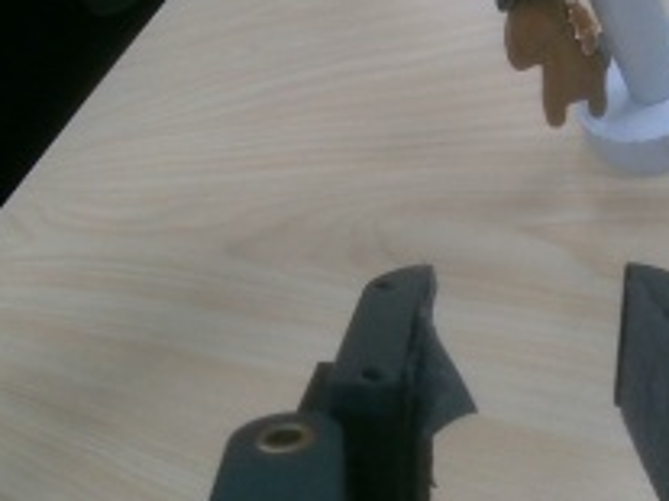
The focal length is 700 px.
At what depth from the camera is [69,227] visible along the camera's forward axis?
47.0 centimetres

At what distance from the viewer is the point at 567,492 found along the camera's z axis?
0.175m

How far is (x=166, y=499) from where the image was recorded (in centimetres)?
26.8

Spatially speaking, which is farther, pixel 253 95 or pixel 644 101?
pixel 253 95

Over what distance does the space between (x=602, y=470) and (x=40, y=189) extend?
468mm

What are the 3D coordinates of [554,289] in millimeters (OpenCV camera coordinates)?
(70, 12, 216)

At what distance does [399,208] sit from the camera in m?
0.286

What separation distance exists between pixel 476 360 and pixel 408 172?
0.341 ft

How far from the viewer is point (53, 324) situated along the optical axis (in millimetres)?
401

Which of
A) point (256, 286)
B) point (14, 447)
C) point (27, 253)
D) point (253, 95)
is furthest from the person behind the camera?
point (27, 253)

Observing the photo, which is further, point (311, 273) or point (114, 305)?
point (114, 305)

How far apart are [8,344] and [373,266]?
0.243 meters

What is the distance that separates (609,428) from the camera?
7.00 inches

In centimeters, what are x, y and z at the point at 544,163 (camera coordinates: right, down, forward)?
(7.8, -3.2, 25.1)

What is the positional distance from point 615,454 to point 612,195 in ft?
0.296

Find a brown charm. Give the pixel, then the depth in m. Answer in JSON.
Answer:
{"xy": [557, 59], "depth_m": 0.199}

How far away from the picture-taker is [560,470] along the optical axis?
0.180 m

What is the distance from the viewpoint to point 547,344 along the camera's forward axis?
0.205 metres
